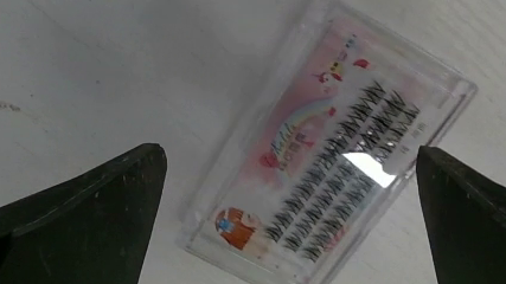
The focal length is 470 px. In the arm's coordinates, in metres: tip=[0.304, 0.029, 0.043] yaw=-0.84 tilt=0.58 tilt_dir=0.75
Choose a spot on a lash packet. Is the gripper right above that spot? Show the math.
Lash packet: at (318, 157)
Where the gripper would land: (292, 125)
Offset right in the image: about 0.010 m
Offset up in the image: about -0.013 m
Image right, in the arm's axes = (cos(yaw), sin(yaw)) = (cos(-0.84), sin(-0.84)) = (0.667, -0.745)
Image up, in the arm's axes = (-sin(yaw), cos(yaw)) = (0.745, 0.667)
Move = offset right * image right + offset up * image up = 0.010 * (0.667, -0.745) + (-0.013) * (0.745, 0.667) = (-0.003, -0.016) m
New position = tip + move = (0.304, 0.029) + (-0.003, -0.016) = (0.301, 0.013) m
Distance to move = sqrt((-0.003)^2 + (-0.016)^2) = 0.016 m
Lined up (within 0.02 m)? 0.016 < 0.02, so yes
